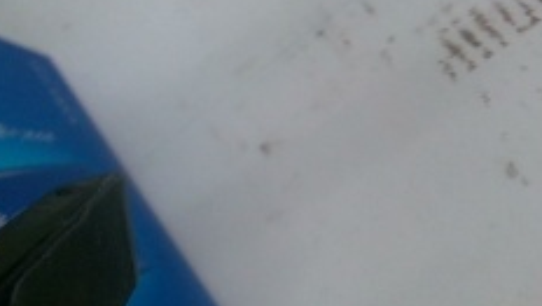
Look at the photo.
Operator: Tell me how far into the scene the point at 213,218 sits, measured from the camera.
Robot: It's 31cm away.
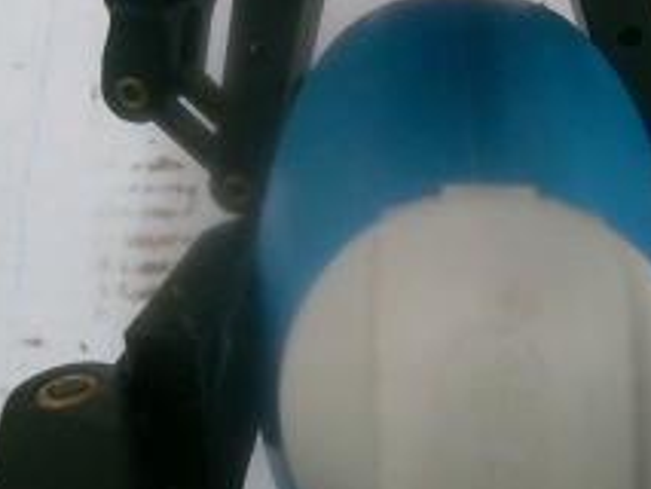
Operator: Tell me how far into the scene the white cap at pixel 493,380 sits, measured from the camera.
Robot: It's 5cm away.
